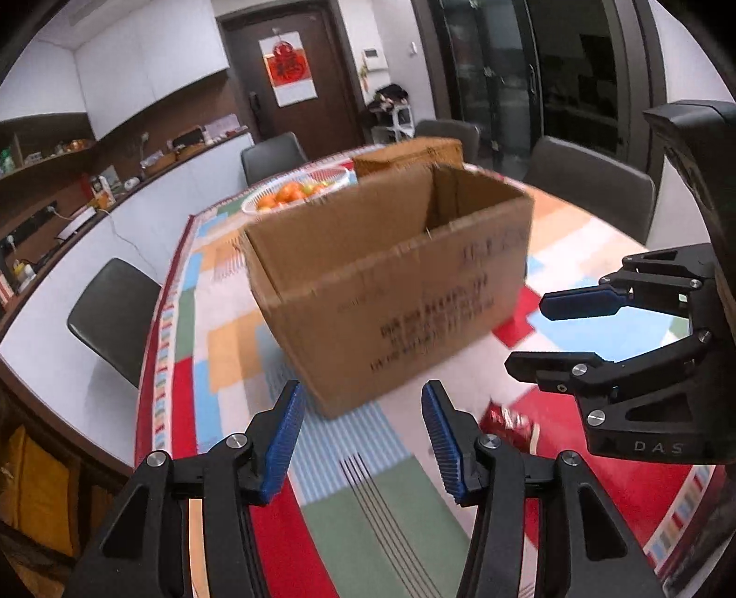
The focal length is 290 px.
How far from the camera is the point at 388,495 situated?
0.193 m

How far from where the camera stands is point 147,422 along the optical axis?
0.912 ft

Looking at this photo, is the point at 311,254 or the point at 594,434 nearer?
the point at 594,434

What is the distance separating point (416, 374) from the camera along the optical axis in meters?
0.267

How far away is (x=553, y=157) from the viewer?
575 millimetres

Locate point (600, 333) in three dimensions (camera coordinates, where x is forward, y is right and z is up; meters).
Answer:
(0.255, 0.276, -0.037)

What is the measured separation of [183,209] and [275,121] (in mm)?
1048

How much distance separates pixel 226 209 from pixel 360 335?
0.940 metres

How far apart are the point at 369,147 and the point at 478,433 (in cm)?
126.9

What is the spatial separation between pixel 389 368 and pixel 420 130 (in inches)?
40.34

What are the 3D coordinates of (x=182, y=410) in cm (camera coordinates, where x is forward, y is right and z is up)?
(28.9, -23.5, -13.9)

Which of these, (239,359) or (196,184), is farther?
(196,184)

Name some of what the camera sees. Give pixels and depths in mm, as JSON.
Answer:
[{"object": "open cardboard box", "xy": [395, 286], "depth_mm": 188}]

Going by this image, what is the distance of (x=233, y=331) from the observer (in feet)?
1.268

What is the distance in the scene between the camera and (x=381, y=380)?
24.5 centimetres

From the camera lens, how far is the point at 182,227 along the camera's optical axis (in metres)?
1.671

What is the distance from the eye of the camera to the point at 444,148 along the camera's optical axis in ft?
2.002

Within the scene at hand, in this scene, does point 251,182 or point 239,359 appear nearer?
point 239,359
